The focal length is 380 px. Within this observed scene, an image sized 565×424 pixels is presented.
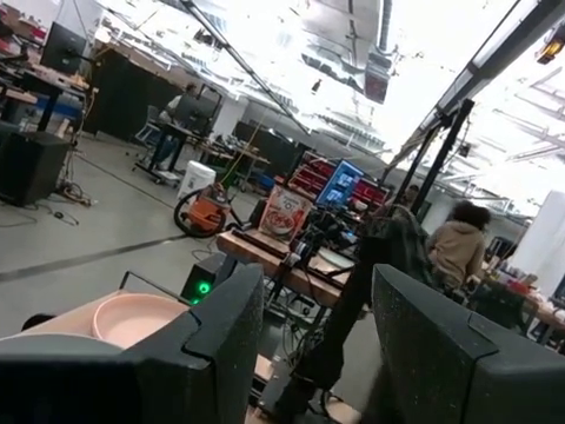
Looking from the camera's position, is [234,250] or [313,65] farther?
[313,65]

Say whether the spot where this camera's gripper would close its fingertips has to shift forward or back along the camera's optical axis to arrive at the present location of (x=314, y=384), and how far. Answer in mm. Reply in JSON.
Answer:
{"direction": "forward", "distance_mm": 578}

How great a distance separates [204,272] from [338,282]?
813mm

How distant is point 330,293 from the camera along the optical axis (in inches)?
68.67

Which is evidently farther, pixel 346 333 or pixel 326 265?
pixel 326 265

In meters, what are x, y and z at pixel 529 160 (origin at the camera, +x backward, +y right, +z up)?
(-4.857, 3.200, 0.664)

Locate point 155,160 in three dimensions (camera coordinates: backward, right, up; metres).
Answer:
(-5.706, -1.883, 0.762)

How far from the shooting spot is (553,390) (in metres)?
0.04

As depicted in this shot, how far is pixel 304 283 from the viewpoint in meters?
1.78

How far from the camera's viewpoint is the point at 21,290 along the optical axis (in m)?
2.15

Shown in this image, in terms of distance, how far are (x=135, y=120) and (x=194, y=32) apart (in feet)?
4.90

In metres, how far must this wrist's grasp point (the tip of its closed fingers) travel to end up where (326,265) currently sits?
1.99

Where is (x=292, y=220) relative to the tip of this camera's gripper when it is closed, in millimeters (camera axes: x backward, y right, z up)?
(-2322, 53, -37)

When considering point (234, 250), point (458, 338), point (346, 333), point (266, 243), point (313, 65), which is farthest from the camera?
point (313, 65)

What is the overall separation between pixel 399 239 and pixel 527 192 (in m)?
5.25

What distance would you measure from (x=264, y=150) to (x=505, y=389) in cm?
540.5

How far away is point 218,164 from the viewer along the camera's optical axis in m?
5.45

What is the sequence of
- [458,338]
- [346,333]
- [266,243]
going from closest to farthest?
[458,338] < [346,333] < [266,243]

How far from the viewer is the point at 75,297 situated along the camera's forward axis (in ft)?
7.57

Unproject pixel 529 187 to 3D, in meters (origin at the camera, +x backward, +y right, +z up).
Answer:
(-4.861, 3.203, 0.313)

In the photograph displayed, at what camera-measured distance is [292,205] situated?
2.41 metres

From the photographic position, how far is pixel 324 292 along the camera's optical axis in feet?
5.74

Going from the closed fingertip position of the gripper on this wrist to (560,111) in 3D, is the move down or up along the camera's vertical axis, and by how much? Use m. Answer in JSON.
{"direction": "up", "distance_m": 1.142}

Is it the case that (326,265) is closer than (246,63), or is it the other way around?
(326,265)

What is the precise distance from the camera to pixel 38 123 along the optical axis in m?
3.90

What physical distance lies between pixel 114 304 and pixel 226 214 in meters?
4.00

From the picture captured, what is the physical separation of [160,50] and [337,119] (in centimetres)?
269.2
